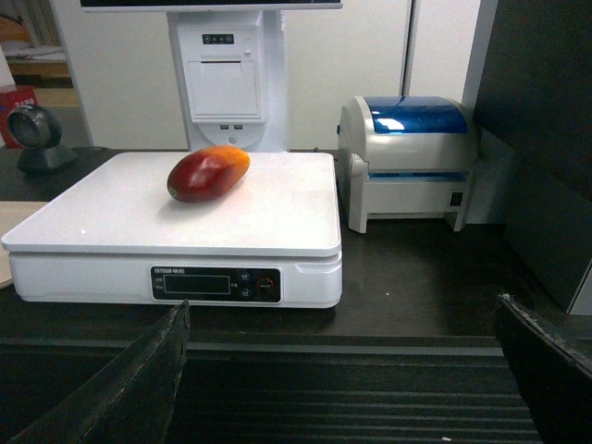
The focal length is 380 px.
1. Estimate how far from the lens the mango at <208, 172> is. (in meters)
Around 0.420 meters
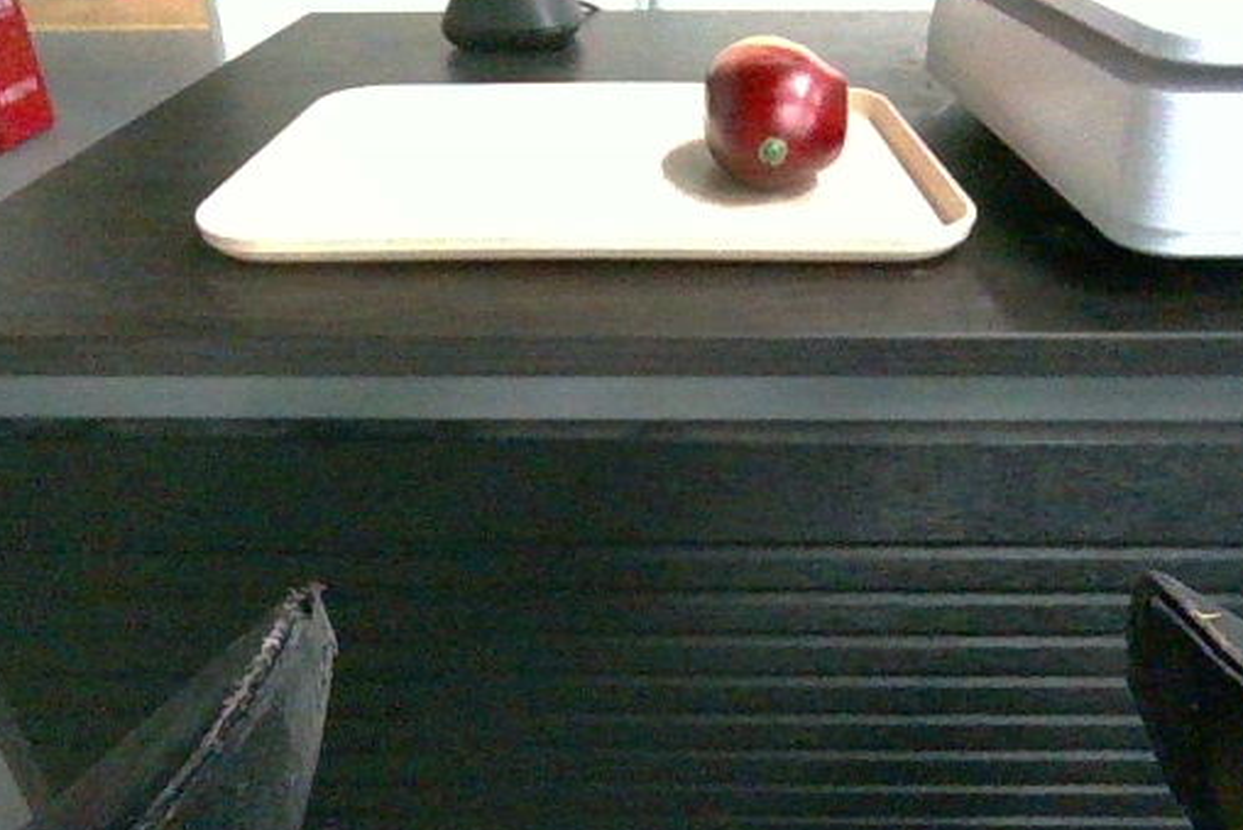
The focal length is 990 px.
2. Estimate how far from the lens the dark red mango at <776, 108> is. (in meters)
Around 0.401 meters
